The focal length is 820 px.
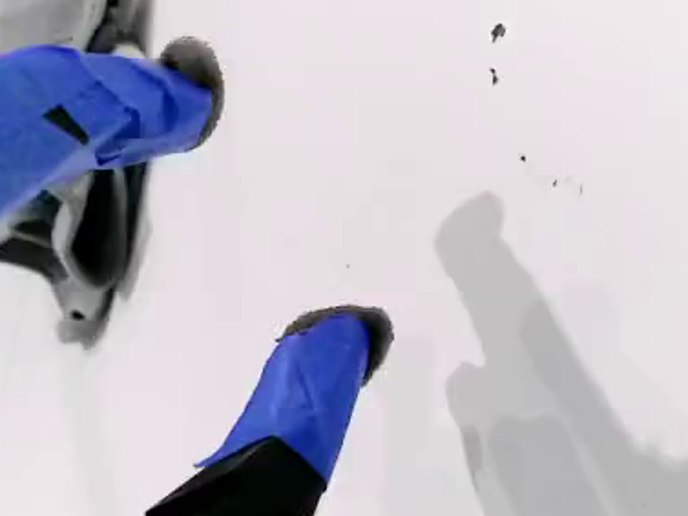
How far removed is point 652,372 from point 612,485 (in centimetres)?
1.8

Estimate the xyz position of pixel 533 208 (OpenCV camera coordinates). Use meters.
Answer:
(0.032, -0.008, 0.136)

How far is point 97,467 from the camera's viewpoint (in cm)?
32.1

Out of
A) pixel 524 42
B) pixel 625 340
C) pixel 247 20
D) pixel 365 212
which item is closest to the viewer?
pixel 625 340

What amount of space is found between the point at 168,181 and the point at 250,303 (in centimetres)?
8.8

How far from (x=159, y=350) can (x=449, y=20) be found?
6.55 inches

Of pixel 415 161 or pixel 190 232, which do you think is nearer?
pixel 415 161

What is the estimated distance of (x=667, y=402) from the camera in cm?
11.0

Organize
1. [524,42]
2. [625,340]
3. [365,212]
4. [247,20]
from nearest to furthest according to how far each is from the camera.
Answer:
[625,340] → [524,42] → [365,212] → [247,20]

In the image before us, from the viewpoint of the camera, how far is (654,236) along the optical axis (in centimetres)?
11.5

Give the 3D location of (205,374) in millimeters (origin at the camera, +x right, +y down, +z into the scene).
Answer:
(-40, 34, 247)

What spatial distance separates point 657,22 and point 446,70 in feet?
0.168

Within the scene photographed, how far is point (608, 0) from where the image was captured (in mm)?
128

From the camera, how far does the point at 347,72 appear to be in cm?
19.7

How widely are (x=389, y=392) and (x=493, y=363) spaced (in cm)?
3.2

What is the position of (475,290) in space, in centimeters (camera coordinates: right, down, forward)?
(2.4, 0.6, 14.7)

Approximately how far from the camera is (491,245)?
0.473ft

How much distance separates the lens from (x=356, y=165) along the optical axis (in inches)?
7.39

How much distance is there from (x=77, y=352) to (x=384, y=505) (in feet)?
0.776

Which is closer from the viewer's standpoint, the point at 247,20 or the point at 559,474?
the point at 559,474

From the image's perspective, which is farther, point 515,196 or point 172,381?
point 172,381

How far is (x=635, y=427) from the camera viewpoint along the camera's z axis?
114mm

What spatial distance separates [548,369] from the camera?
0.129 metres
